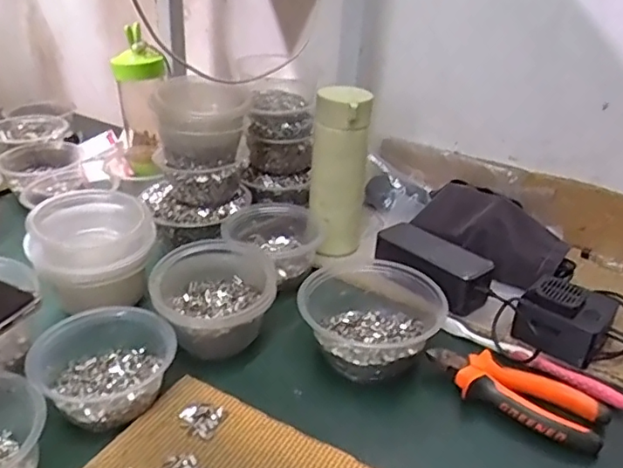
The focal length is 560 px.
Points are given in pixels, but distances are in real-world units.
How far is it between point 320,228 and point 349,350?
0.201 metres

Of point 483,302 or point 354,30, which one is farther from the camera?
point 354,30

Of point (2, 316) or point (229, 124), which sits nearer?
point (2, 316)

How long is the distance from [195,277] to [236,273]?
4.3cm

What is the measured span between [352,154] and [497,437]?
0.326m

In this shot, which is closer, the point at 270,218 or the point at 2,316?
the point at 2,316

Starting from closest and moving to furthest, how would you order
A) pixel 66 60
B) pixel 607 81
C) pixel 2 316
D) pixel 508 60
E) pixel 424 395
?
pixel 2 316, pixel 424 395, pixel 607 81, pixel 508 60, pixel 66 60

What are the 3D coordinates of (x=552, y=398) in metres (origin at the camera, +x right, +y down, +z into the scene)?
(0.210, 0.144, 0.493)

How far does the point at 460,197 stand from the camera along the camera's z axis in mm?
713

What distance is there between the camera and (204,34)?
94.1 centimetres

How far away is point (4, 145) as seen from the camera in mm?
817

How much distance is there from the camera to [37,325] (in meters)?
0.557

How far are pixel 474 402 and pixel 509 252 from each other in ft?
0.666

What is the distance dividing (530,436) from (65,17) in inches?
44.36

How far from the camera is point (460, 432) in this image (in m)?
0.495

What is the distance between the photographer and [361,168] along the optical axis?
660 millimetres

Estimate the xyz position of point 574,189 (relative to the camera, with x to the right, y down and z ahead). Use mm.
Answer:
(323, -54, 693)

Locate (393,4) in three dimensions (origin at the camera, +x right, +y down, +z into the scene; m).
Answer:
(0.114, -0.316, 0.780)

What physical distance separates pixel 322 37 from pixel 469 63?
0.198m

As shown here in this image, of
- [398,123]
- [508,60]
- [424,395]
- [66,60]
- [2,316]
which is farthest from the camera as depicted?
[66,60]

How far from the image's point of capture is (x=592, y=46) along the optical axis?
0.569 m

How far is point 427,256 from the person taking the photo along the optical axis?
0.601 m

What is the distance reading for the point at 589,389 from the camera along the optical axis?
49.4cm
